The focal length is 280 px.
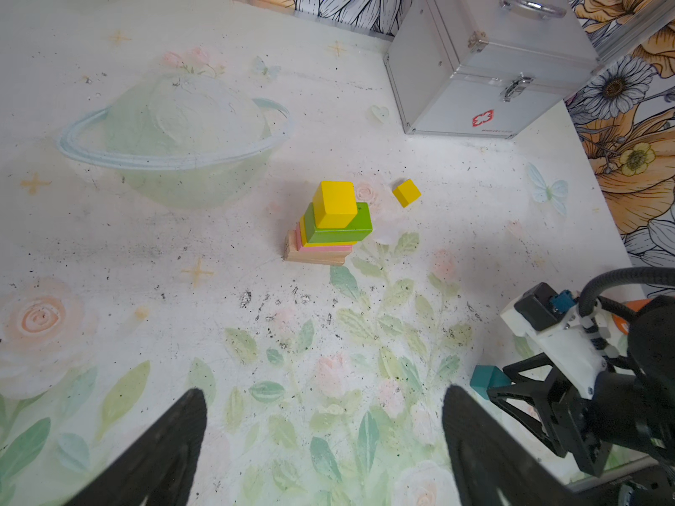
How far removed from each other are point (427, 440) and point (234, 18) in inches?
24.55

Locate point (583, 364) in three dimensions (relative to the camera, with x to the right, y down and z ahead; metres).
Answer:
(0.224, 0.094, 0.273)

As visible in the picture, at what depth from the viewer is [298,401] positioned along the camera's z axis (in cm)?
31.1

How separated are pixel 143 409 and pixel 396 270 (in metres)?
0.318

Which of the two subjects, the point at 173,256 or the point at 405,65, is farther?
the point at 405,65

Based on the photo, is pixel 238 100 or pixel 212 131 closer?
pixel 212 131

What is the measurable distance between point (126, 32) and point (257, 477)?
0.536 meters

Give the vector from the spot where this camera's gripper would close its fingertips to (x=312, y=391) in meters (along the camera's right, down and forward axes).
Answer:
(-0.023, 0.095, 0.223)

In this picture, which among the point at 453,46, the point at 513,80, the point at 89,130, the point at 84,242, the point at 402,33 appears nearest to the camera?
the point at 84,242

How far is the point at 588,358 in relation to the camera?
0.897 ft

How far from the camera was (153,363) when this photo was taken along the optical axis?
0.906 ft

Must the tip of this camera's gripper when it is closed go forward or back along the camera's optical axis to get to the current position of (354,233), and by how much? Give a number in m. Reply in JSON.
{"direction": "forward", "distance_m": 0.185}

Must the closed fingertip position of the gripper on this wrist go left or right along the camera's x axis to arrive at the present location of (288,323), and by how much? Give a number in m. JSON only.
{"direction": "left", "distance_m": 0.053}

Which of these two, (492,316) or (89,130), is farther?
(492,316)

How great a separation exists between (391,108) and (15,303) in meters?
0.537

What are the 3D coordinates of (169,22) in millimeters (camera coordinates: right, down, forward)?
(-244, -313, 393)

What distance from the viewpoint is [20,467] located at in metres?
0.227

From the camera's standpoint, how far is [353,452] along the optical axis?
0.316m

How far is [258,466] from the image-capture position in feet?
0.929

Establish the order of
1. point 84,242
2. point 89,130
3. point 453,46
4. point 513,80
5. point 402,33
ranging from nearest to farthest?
point 84,242
point 89,130
point 453,46
point 513,80
point 402,33

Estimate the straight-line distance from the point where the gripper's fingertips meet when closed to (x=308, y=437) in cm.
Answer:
25.0

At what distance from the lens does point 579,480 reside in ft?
1.323

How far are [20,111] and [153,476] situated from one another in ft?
1.419

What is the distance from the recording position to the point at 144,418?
0.861ft

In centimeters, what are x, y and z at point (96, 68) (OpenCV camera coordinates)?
(-30.4, -21.9, 33.9)

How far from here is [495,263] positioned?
46.5 cm

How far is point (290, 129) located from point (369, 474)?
16.41 inches
